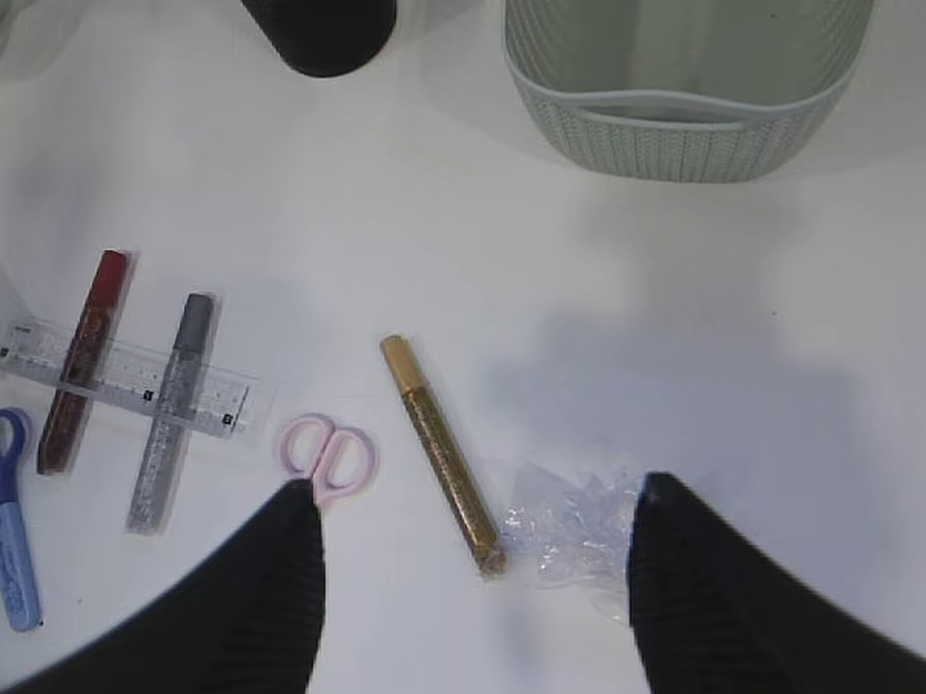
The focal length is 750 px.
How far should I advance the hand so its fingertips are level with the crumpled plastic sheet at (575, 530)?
184 millimetres
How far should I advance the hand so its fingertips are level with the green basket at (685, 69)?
322 millimetres
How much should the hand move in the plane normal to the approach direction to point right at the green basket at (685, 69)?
right by 120 millimetres; up by 37 millimetres
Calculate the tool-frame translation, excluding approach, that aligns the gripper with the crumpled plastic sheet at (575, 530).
right by 51 millimetres; down by 155 millimetres
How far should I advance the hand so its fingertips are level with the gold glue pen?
210 millimetres
